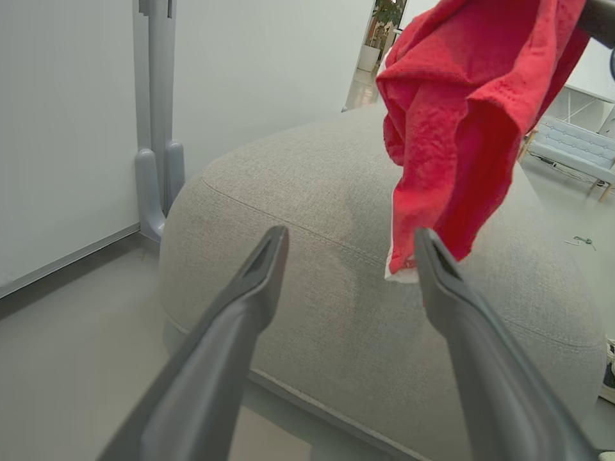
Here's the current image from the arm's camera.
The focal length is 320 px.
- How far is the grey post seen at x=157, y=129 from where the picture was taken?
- 0.617 metres.
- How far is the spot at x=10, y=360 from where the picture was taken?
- 0.478 metres.
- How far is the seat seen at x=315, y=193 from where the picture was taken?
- 0.370 metres.
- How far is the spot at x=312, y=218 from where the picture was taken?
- 0.347 metres.
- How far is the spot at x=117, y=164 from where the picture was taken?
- 0.572 metres.
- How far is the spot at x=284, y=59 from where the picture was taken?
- 0.863 metres.
